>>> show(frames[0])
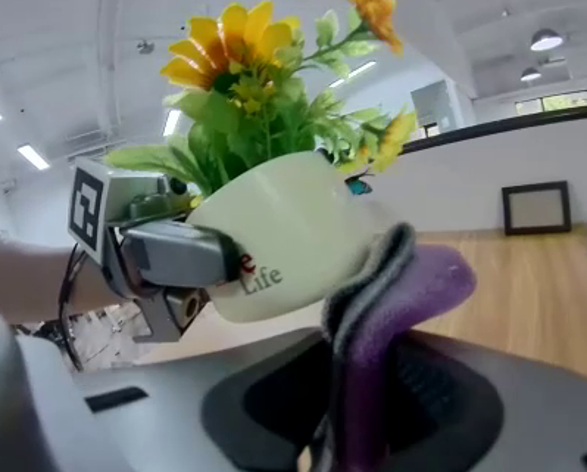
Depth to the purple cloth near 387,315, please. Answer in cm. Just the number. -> 8
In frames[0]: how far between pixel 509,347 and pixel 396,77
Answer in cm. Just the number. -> 530
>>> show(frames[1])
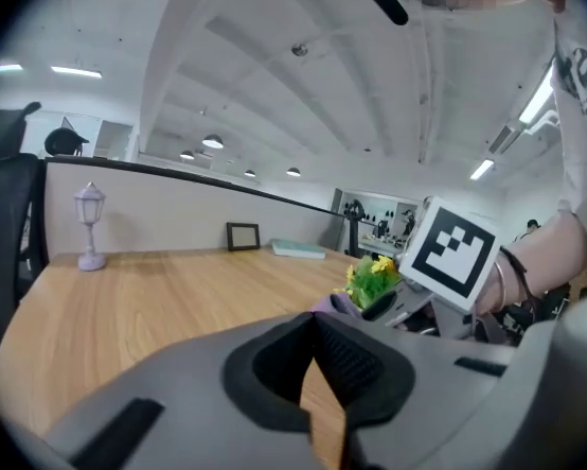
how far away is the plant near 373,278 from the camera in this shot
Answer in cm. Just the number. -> 24
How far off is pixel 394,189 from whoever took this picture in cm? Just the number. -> 460
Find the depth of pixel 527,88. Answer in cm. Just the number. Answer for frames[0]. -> 261
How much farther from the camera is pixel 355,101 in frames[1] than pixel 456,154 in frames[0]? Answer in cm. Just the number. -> 230
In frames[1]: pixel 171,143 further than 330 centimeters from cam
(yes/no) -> Yes
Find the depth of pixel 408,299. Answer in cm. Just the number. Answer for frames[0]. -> 8
